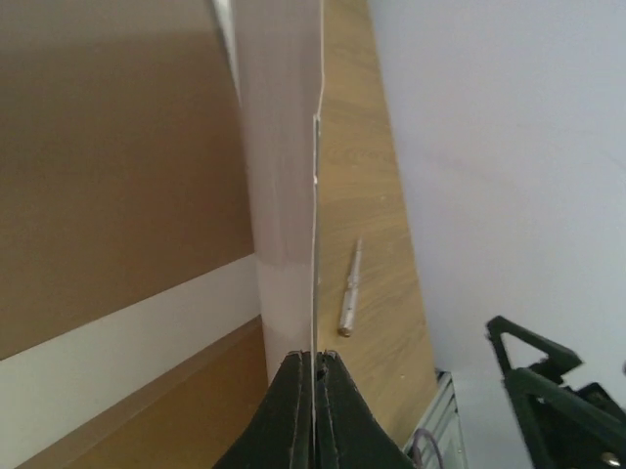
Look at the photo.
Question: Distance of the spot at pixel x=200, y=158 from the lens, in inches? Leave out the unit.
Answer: 12

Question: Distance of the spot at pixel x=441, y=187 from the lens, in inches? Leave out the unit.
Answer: 26

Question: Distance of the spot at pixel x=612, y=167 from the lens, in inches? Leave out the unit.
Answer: 21

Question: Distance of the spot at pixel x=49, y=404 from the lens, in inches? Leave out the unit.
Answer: 8

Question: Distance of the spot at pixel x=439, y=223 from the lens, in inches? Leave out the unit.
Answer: 26

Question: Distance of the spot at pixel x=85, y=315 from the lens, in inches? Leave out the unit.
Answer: 8

